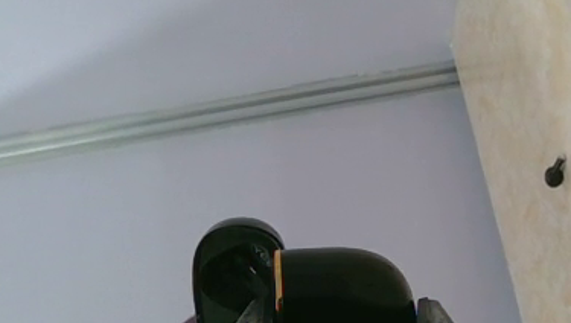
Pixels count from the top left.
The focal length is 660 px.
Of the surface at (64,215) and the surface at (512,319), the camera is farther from the surface at (64,215).
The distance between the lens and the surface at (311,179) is 37.2 in.
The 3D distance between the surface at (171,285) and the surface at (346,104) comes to 14.2 in.
